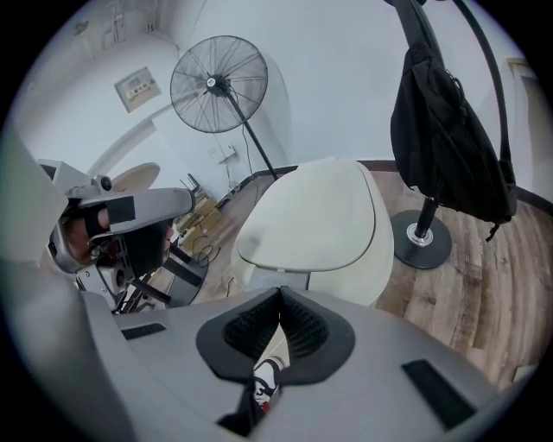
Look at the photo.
**Tell me how far into the scene the point at x=258, y=183 sits, measured from the camera.
A: 36.7in B: 69.1in**
B: 69.1in

**Find the depth of the point at x=162, y=269.
A: 52.8in B: 29.6in**
A: 52.8in

**Guess how far the point at x=175, y=135 is from the lens.
A: 21.9in B: 48.0in**
B: 48.0in

